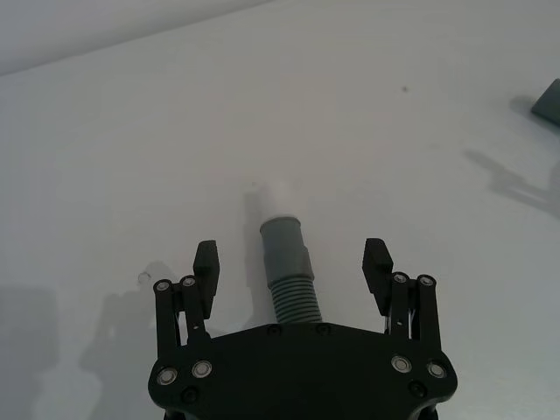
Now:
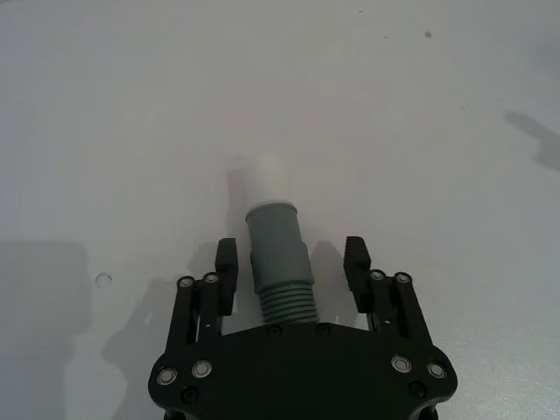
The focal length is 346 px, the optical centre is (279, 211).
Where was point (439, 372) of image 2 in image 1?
on the gripper
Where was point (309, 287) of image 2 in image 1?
[308, 281]
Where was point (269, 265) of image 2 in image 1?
[279, 265]
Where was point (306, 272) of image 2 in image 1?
[306, 270]
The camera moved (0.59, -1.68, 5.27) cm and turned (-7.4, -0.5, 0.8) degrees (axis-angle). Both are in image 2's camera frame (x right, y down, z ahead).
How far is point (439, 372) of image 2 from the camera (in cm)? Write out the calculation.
Match in image 1: it moves with the camera, so can't triangulate
Estimated depth ≈ 10.4 cm
